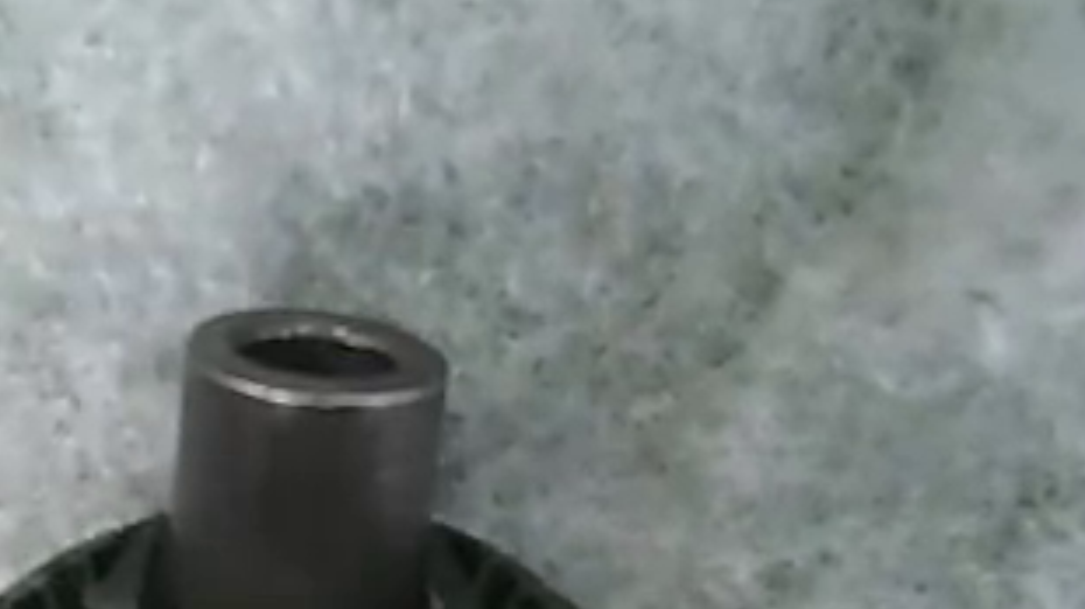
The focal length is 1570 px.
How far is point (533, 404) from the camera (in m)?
0.13
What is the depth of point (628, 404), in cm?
12.8
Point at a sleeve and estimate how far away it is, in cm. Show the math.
Location: (309, 474)
Edges: (171, 567), (425, 590)
Size in the image = √((425 − 171)² + (590 − 567)²) = 255 px
Actual size ≈ 1.8 cm
Depth = focal length × actual size / size in the image = 1570 × 1.8 / 255 = 11.1 cm
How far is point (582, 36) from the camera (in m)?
0.12
